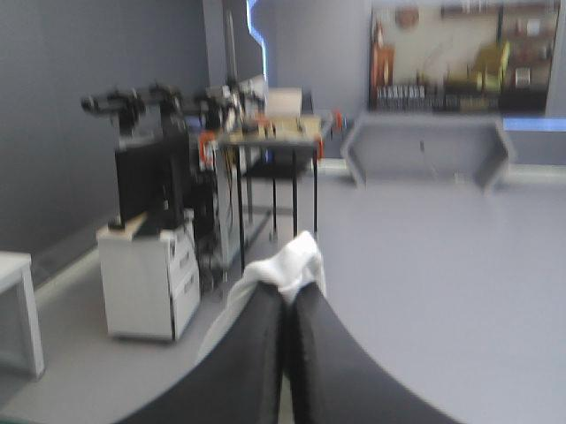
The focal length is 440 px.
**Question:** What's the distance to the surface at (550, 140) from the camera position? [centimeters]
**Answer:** 457.3

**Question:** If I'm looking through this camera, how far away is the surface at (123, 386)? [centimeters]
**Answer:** 210.7

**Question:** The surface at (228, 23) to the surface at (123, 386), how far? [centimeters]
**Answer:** 418.5

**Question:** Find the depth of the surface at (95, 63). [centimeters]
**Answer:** 333.5

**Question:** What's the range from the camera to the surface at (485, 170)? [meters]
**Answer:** 4.698

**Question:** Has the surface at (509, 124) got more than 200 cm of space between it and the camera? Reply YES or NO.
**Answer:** YES.

